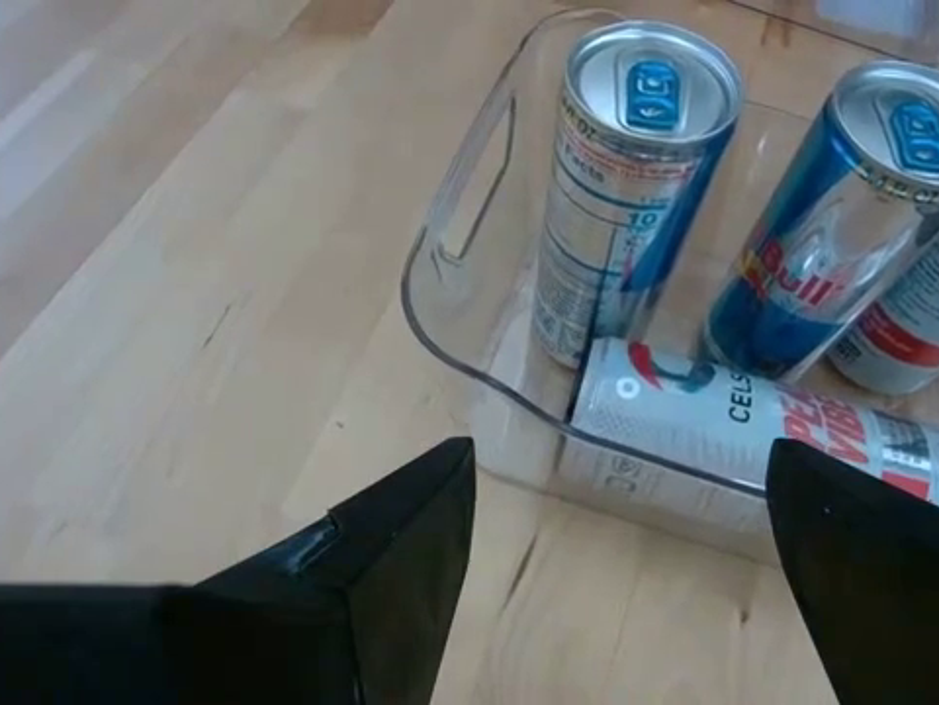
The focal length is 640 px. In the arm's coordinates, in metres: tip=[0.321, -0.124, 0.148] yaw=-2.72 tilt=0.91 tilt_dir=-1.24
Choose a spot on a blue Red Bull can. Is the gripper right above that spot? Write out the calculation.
Blue Red Bull can: pixel (849, 226)
Where the gripper would land: (519, 626)
Error right in the picture ≈ 0.093 m
Error up in the picture ≈ 0.102 m
Picture right, in the arm's axes = (cos(yaw), sin(yaw)) = (cos(-2.72), sin(-2.72)) = (-0.912, -0.409)
Picture up, in the arm's axes = (-sin(yaw), cos(yaw)) = (0.409, -0.912)
Move = error right × picture right + error up × picture up = 0.093 × (-0.912, -0.409) + 0.102 × (0.409, -0.912) = (-0.043, -0.131) m
Goal = tip + move = (0.321, -0.124) + (-0.043, -0.131) = (0.278, -0.255) m
Distance to move = √((-0.043)² + (-0.131)²) = 0.138 m
Lined up (within 0.02 m)? 0.138 ≥ 0.02, so no
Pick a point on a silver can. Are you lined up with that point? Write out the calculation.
Silver can: pixel (626, 179)
Where the gripper would land: (519, 626)
Error right in the picture ≈ 0.018 m
Error up in the picture ≈ 0.103 m
Picture right, in the arm's axes = (cos(yaw), sin(yaw)) = (cos(-2.72), sin(-2.72)) = (-0.912, -0.409)
Picture up, in the arm's axes = (-sin(yaw), cos(yaw)) = (0.409, -0.912)
Move = error right × picture right + error up × picture up = 0.018 × (-0.912, -0.409) + 0.103 × (0.409, -0.912) = (0.026, -0.101) m
Goal = tip + move = (0.321, -0.124) + (0.026, -0.101) = (0.347, -0.225) m
Distance to move = √(0.026² + (-0.101)²) = 0.104 m
Lined up (within 0.02 m)? 0.104 ≥ 0.02, so no
